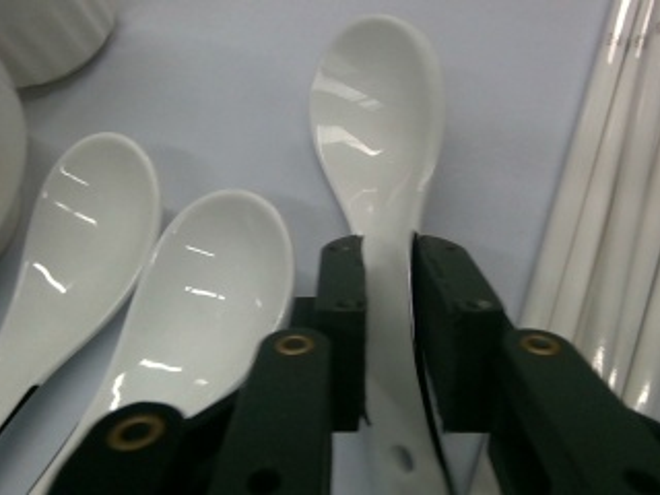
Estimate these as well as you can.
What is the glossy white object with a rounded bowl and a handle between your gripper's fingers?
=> A white spoon.
Tell me the distance between the camera and the spoon at pixel 378,124.
=> 0.122 m
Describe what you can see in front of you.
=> Your dark gripper fingers are positioned around the handle of a glossy white spoon over a pale surface. Two more white spoons lie to the left, with parts of other white objects in the upper left corner. Several long, thin, pale sticks lie along the right side.
Is it point 570,192 or point 91,56 that's closer to the camera?
=> point 570,192
